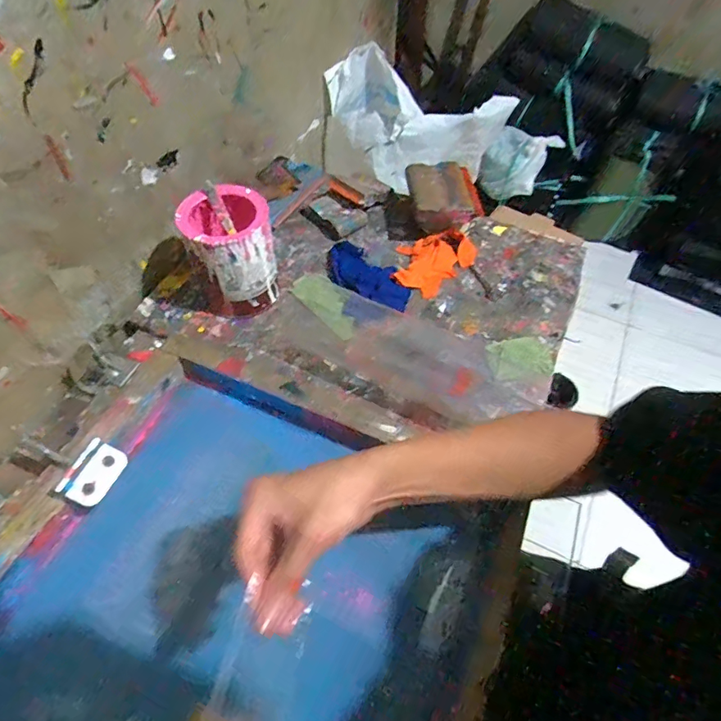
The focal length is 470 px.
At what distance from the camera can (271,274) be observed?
25.04 inches

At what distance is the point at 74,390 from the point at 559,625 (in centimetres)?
59.1

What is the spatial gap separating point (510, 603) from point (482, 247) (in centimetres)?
51.7

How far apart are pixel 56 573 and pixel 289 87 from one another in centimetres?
90.3

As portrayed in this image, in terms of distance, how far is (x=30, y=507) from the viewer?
18.31 inches

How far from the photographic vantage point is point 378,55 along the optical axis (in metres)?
1.005

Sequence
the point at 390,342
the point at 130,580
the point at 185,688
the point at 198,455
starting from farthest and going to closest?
the point at 390,342
the point at 198,455
the point at 130,580
the point at 185,688

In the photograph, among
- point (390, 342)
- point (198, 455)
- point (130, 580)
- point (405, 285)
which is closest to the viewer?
point (130, 580)

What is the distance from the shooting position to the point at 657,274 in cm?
160.7

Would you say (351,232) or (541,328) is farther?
(351,232)

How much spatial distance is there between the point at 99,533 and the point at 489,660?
1.313 feet

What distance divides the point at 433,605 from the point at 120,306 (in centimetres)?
54.6

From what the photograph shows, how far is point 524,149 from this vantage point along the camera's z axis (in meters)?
1.654

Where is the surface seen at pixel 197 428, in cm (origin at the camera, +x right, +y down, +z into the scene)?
(-19.6, 8.1, 56.2)

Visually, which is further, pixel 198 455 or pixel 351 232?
pixel 351 232

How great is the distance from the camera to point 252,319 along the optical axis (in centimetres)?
65.5

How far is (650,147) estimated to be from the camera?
1628 millimetres

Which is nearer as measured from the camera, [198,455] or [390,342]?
[198,455]

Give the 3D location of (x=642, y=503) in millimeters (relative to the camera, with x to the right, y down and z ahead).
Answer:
(230, 116, 381)

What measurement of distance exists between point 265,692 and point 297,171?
2.455 feet

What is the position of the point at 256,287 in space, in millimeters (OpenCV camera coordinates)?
(-138, -96, 619)

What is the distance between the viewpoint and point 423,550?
0.472 metres

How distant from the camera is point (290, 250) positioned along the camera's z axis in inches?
28.88
